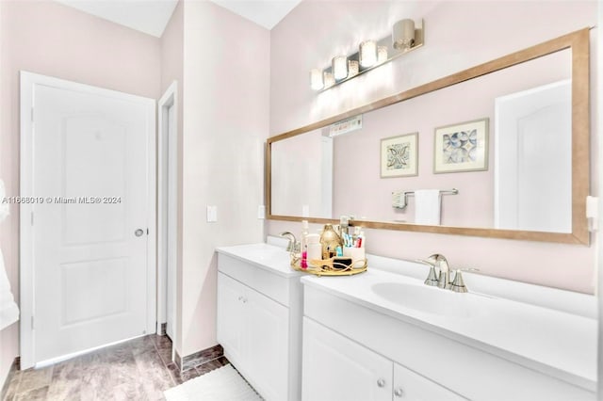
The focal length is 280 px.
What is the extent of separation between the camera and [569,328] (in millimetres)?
819

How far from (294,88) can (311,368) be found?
1.86 m

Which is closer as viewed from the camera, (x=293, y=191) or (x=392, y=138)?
(x=392, y=138)

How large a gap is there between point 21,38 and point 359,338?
2.95 m

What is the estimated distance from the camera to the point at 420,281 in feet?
4.21

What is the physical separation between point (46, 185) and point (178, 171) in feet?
3.29

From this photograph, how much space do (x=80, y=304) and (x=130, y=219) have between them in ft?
2.42

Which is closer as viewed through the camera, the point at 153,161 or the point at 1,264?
the point at 1,264

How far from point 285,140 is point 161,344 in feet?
6.49

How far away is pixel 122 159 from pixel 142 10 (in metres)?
1.19

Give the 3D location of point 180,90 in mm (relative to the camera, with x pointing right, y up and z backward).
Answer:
(-873, 791, -2029)

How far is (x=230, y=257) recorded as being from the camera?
6.31 ft

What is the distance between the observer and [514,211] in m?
1.07

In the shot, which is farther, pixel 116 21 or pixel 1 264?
pixel 116 21

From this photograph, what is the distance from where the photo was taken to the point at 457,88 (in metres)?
1.24

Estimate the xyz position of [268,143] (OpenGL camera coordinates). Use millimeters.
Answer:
(-272, 477, -2355)

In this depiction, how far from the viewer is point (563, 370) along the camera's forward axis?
618mm

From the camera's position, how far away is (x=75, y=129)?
219cm

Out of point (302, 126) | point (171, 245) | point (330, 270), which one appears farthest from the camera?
point (171, 245)

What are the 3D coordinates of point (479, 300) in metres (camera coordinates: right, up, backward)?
(0.67, -0.38, -1.06)

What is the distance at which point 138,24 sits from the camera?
2400 millimetres

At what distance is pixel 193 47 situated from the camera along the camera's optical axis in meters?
2.01

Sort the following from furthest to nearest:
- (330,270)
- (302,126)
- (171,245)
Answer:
(171,245), (302,126), (330,270)
